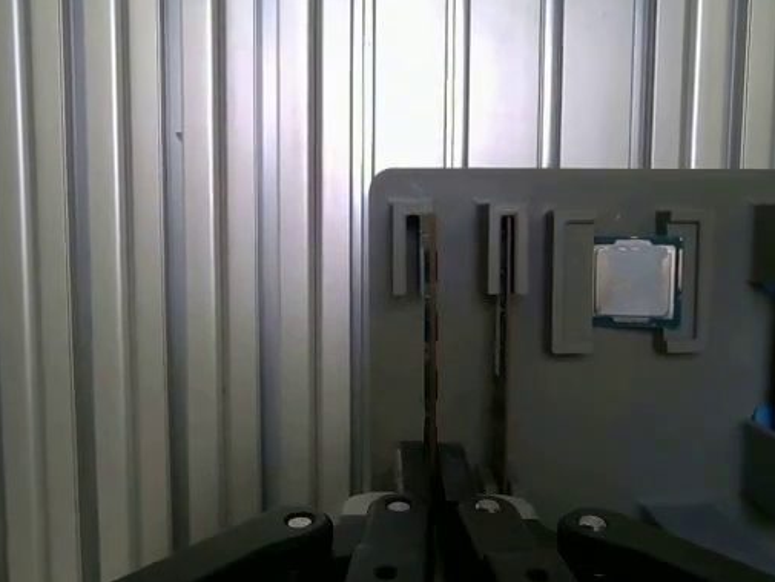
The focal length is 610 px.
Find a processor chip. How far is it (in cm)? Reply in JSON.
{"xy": [636, 267], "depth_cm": 24.2}
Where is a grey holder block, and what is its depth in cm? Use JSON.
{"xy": [571, 228], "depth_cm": 24.0}
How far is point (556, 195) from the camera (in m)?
0.248
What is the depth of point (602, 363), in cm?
25.4
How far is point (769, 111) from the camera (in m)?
0.254
